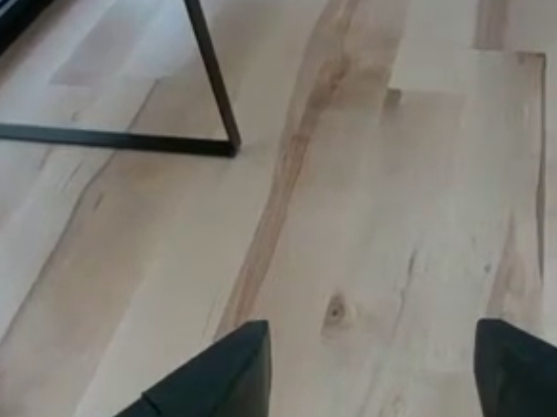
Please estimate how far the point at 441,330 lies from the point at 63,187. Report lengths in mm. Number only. 212
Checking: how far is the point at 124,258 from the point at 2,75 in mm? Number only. 203
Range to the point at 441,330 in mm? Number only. 245
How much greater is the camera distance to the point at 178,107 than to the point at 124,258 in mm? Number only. 75
